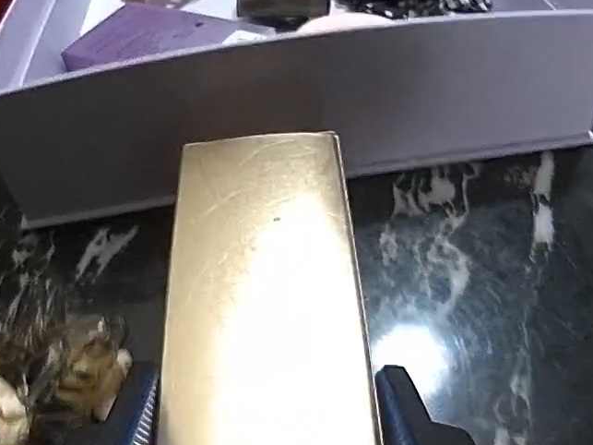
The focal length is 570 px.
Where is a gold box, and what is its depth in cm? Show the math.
Pixel: (268, 307)
Endpoints: (164, 323), (364, 313)
Span in the image = sqrt((364 - 164)^2 + (323 - 313)^2) = 200 px
Real span ≈ 4.4 cm
Depth = focal length * real span / span in the image = 570 * 4.4 / 200 = 12.5 cm
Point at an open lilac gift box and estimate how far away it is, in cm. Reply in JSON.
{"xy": [281, 113], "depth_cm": 17.4}
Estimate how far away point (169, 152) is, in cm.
18.0
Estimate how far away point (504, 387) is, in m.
0.142
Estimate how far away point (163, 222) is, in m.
0.194
